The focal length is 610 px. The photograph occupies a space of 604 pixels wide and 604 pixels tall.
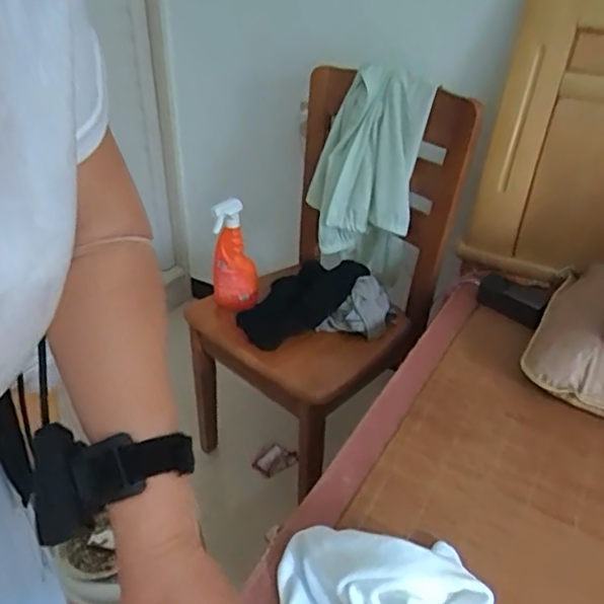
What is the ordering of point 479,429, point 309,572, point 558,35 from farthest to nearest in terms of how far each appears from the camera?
1. point 558,35
2. point 479,429
3. point 309,572

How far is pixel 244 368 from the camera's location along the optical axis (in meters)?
1.25

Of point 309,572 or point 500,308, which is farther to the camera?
point 500,308

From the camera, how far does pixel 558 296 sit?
113.8 cm

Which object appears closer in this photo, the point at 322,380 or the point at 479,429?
the point at 479,429

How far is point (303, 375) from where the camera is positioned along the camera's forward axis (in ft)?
3.99

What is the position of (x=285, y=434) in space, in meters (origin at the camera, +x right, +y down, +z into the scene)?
(-0.043, 0.341, 1.578)

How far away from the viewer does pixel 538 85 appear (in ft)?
4.05

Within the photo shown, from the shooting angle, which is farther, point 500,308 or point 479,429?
point 500,308

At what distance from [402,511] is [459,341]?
16.03 inches

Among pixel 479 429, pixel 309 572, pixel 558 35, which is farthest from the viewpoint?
pixel 558 35

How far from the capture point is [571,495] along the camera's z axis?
0.88 meters

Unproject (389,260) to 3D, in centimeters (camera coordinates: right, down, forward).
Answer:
(21.9, -10.2, 152.7)

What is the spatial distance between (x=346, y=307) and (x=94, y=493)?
0.97m

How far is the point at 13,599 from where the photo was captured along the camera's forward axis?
0.65 metres

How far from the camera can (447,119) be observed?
3.913ft

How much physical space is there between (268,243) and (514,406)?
0.90 metres

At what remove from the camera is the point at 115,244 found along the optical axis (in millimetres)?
376

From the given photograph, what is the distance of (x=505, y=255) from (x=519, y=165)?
19.7 cm

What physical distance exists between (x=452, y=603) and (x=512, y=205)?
92.5 cm

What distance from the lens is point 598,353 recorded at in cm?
98.5

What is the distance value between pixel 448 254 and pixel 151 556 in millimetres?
1139

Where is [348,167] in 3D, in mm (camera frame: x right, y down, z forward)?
(100, -292, 1328)
